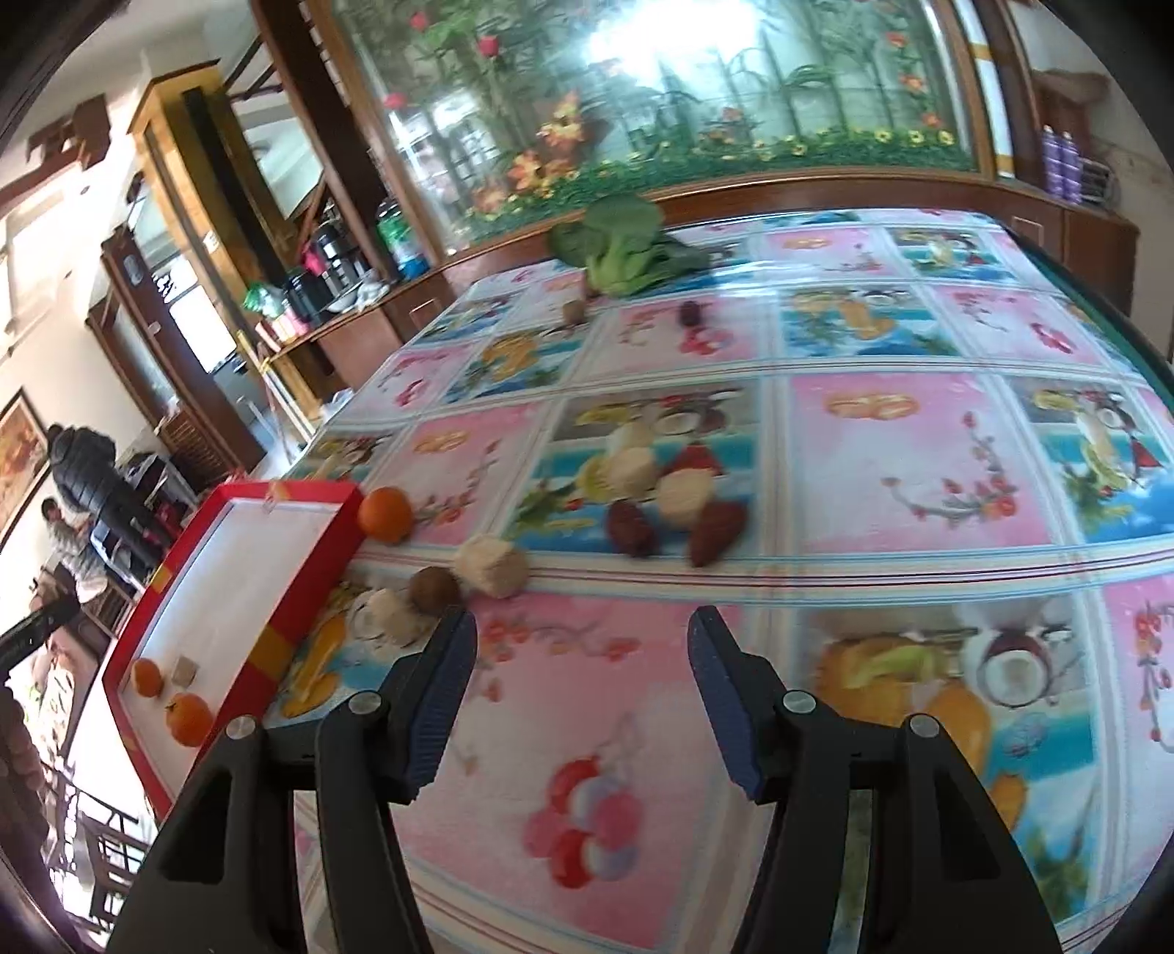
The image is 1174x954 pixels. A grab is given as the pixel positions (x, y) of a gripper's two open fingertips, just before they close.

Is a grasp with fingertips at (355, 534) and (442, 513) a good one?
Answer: No

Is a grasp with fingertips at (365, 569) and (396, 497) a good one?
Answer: Yes

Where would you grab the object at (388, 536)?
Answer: [[382, 561], [413, 493]]

